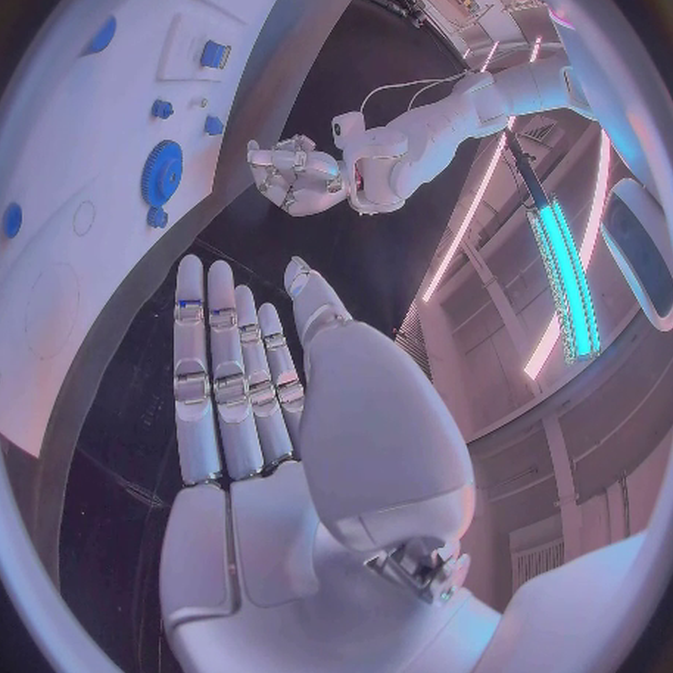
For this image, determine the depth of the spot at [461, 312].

2395 millimeters

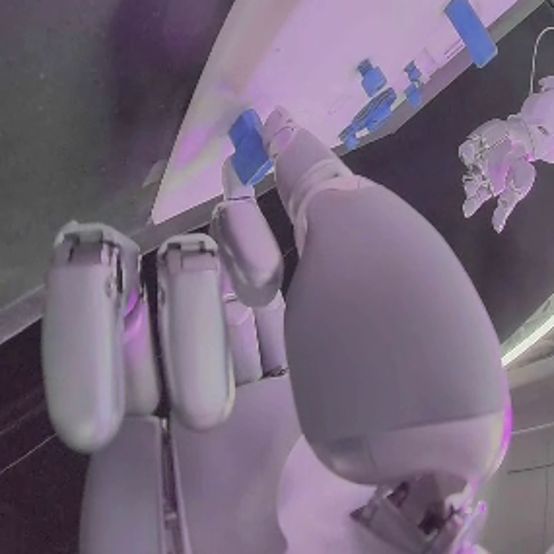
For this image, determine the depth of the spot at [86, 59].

51 millimeters

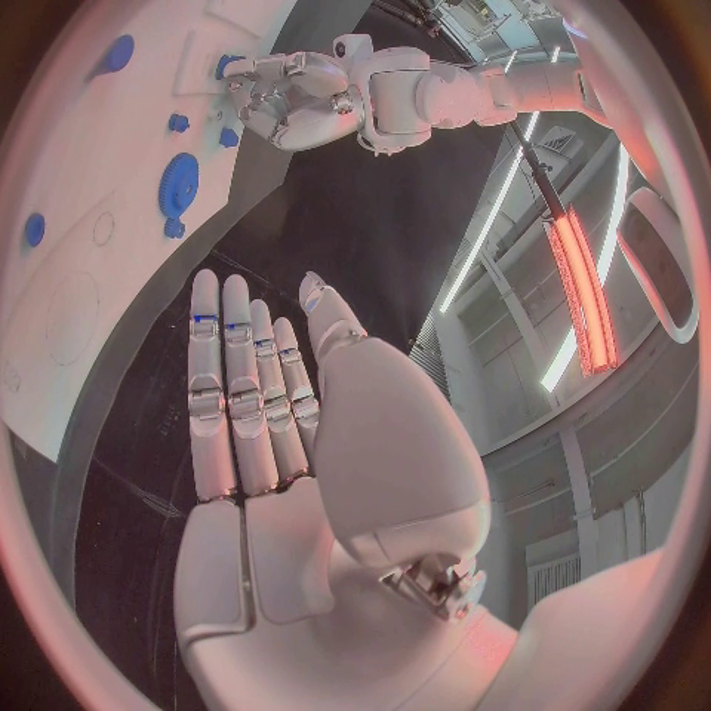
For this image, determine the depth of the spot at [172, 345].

585 millimeters

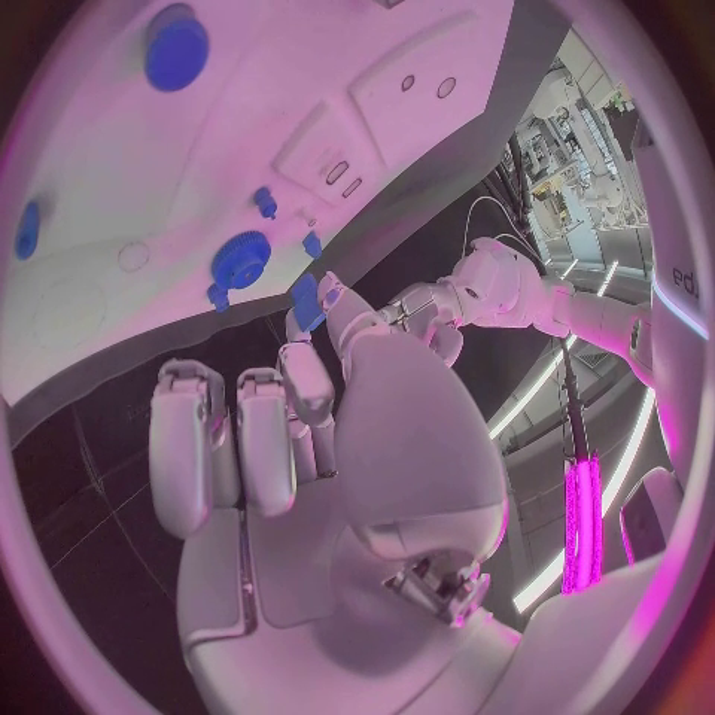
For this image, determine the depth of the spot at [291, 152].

107 millimeters

